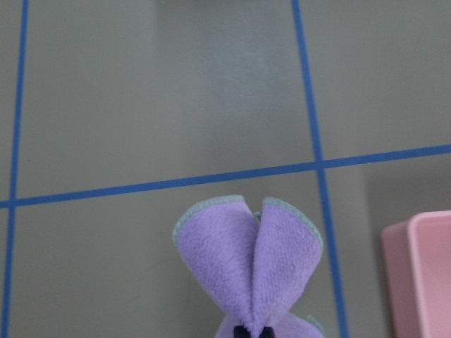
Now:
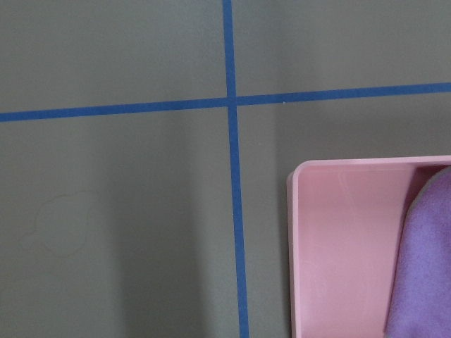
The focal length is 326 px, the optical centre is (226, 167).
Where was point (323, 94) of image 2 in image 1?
[404, 154]
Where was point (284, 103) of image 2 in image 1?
[368, 163]
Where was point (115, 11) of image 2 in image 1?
[212, 96]
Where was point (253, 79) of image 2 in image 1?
[337, 144]
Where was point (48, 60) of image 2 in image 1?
[155, 139]
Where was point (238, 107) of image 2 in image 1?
[326, 169]
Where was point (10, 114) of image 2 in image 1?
[122, 186]
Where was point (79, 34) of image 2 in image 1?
[181, 116]
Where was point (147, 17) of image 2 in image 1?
[239, 99]
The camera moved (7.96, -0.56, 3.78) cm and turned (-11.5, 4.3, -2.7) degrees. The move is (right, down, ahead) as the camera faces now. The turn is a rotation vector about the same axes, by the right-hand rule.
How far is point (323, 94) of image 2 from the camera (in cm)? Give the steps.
In image 1: (404, 154)
Lens distortion: small
Without the rotation = (404, 154) rotated by (11.5, -4.3, 2.7) degrees = (379, 97)
Shift in x = 379 - 323 = 56 px
Pixels from centre = 379 - 226 = 153 px
Depth = (focal length * move right - pixels from centre * move ahead) / shift = (326 * 7.96 - 153 * 3.78) / 56 = (2594.96 - 578.34) / 56 = 2016.62 / 56 = 36.0 cm
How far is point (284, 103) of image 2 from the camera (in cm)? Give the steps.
In image 1: (368, 163)
Lens distortion: small
Without the rotation = (368, 163) rotated by (11.5, -4.3, 2.7) degrees = (344, 104)
Shift in x = 344 - 284 = 60 px
Pixels from centre = 344 - 226 = 118 px
Depth = (focal length * move right - pixels from centre * move ahead) / shift = (326 * 7.96 - 118 * 3.78) / 60 = (2594.96 - 446.04) / 60 = 2148.92 / 60 = 35.8 cm
